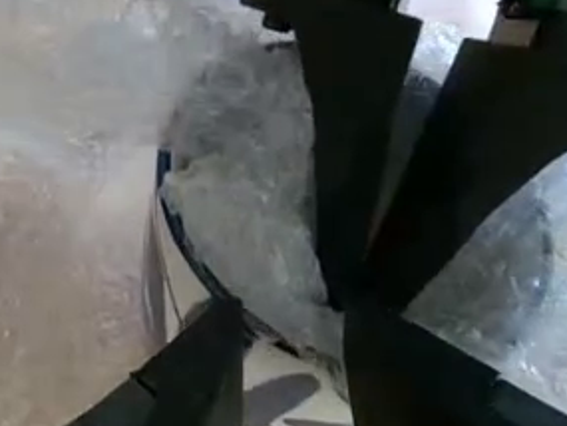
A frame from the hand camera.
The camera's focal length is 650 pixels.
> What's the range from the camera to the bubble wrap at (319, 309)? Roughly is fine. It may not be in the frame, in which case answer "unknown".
122 mm
